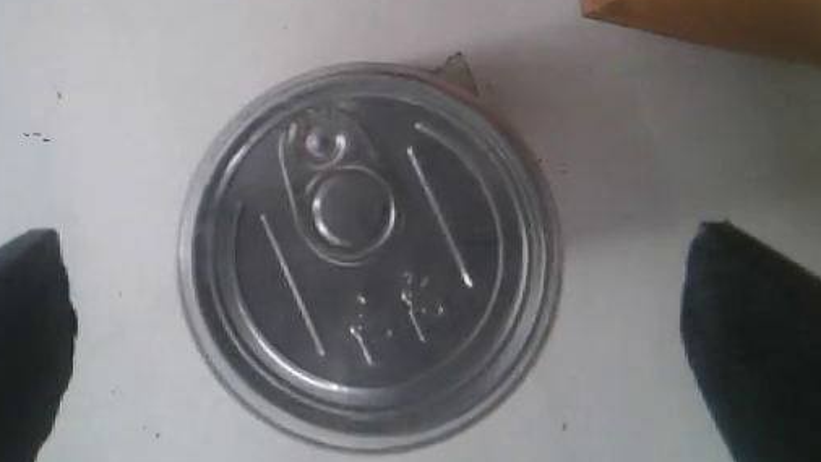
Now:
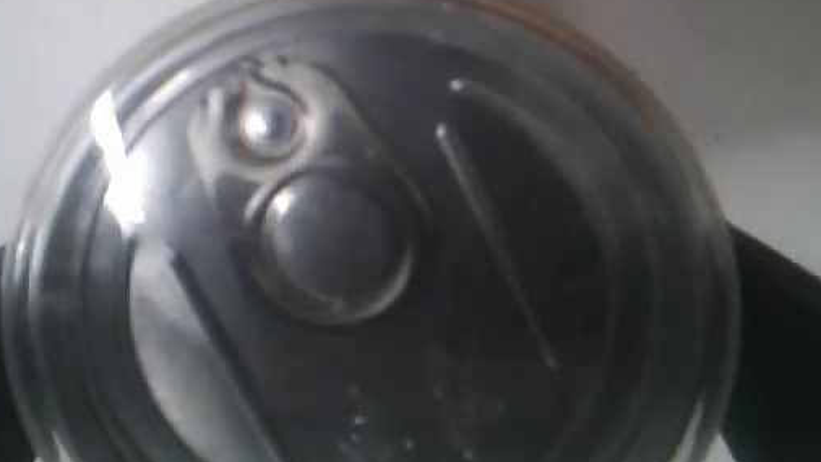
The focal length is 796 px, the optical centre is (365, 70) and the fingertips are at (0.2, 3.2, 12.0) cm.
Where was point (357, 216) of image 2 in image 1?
[364, 196]
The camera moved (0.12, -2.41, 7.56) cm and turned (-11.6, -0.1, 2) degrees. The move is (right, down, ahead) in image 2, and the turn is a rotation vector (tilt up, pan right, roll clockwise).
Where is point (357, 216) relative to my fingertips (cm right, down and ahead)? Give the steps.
In image 1: (364, 196)
Lens distortion: small
With the camera's turn undone = (364, 196) rotated by (11.6, 0.1, -2) degrees = (367, 34)
Disparity in y = 34 - 216 = -182 px
Pixels from centre = 34 - 70 = -36 px
Depth = (focal length × move down - pixels from centre × move ahead) / disparity = (796 × (-2.41) - (-36) × 7.56) / (-182) = (-1918.36 - (-272.16)) / (-182) = -1646.2 / (-182) = 9.0 cm
Right of the camera = (x - centre x) × depth / focal length = (357 - 365) × 9.0 / 796 = -0.1 cm
Down from the camera = (y - centre y) × depth / focal length = (216 - 70) × 9.0 / 796 = 1.7 cm
From the fingertips = (right, down, depth) - fingertips = (-0.1, 1.7, 9.0) - (0.2, 3.2, 12.0) = (-0.3, -1.5, -3.0) cm
Between the fingers? no
